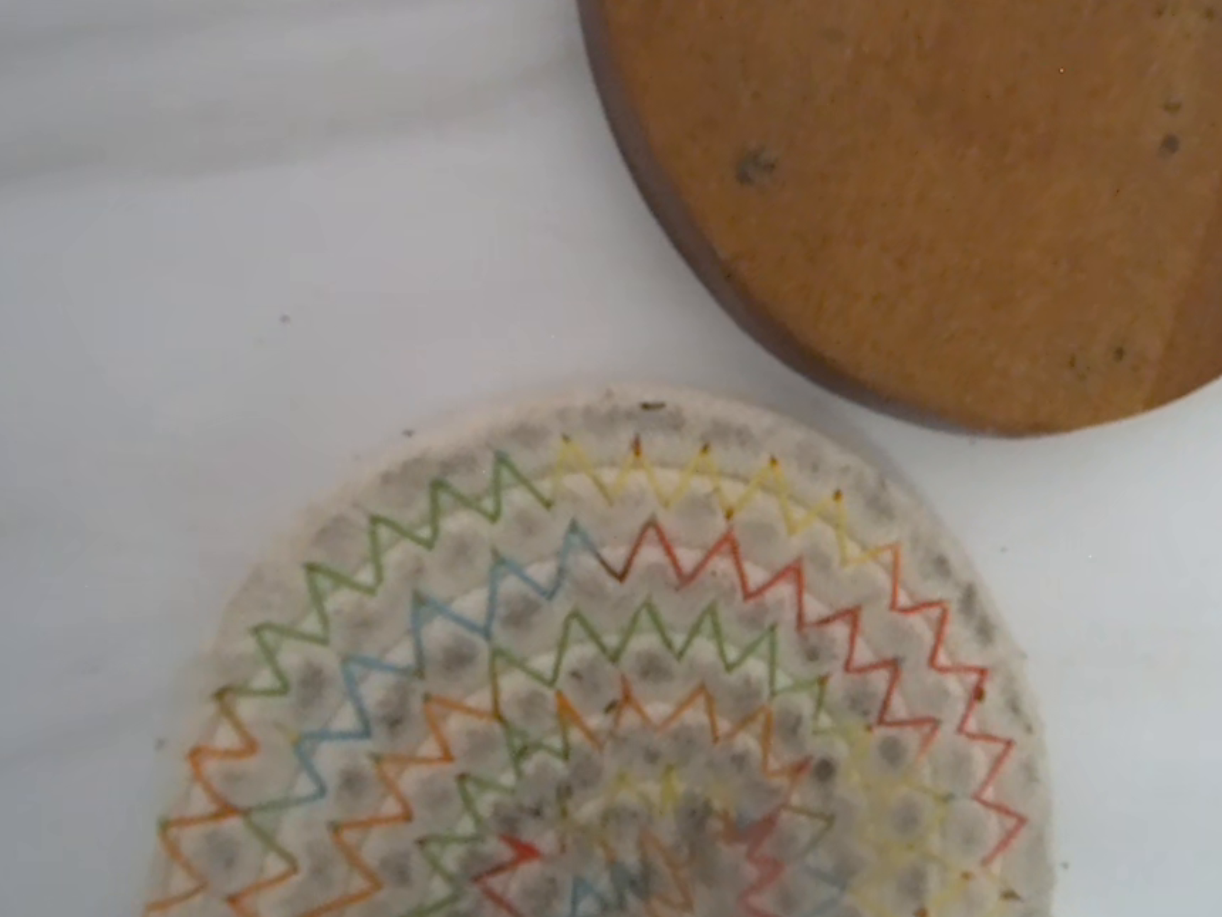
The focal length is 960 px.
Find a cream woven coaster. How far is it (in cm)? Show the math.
Position in the image: (603, 789)
Opposite edges: (154, 882), (1050, 882)
Size in pixels = 1050 - 154 = 896 px
True size: about 9.8 cm
Depth = focal length * true size / size in pixels = 960 * 9.8 / 896 = 10.5 cm
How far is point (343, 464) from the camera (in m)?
0.102
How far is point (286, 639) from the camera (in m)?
0.097
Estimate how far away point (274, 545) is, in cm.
10.0
